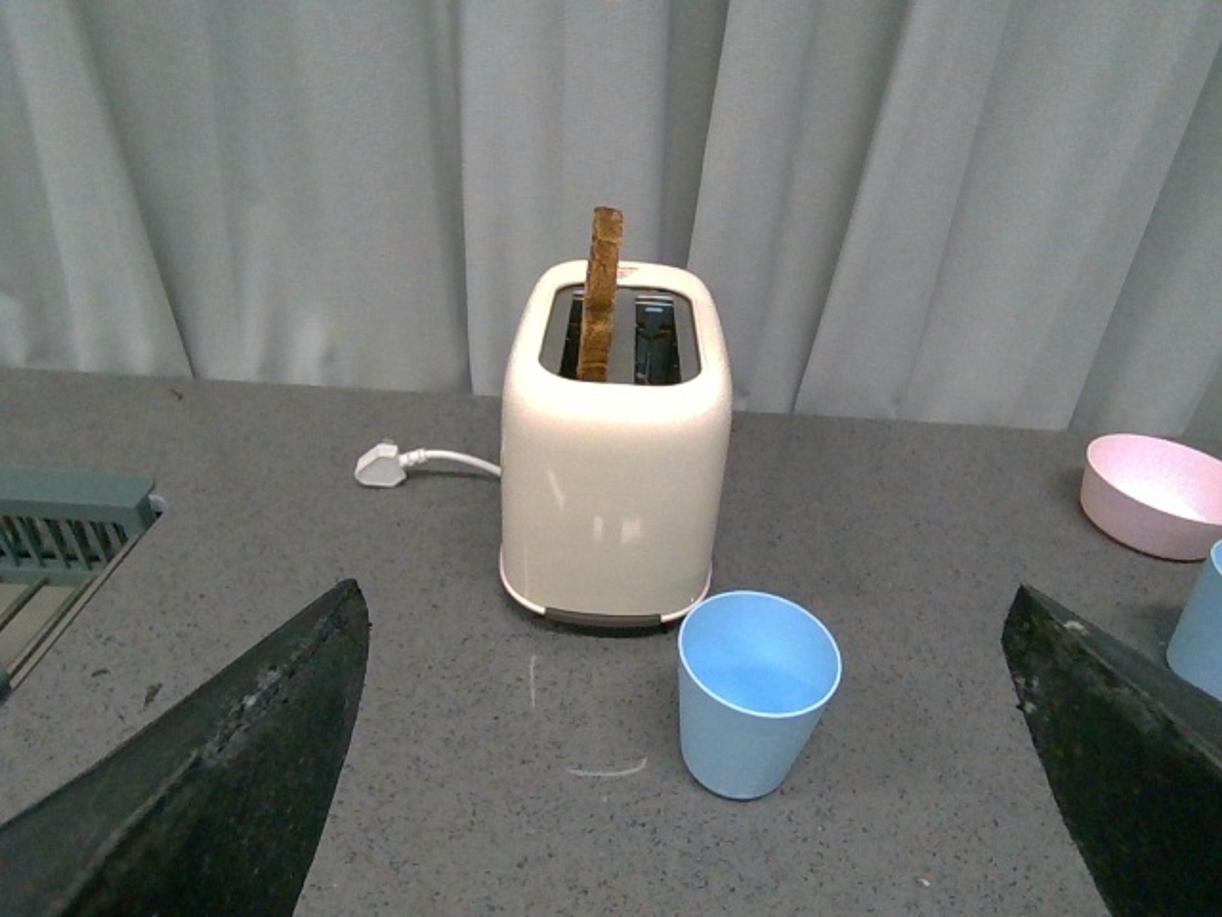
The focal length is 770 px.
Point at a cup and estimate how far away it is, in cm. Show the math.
Pixel: (757, 692)
Endpoints: (697, 780), (787, 601)
Size in pixels = √((787 - 697)² + (780 - 601)²) = 200 px
Real size ≈ 10.1 cm
Distance = focal length × real size / size in pixels = 770 × 10.1 / 200 = 38.9 cm
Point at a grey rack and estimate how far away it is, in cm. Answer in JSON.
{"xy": [60, 535], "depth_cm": 57.6}
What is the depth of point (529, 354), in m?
0.427
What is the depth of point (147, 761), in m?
0.067
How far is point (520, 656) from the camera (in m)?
0.459
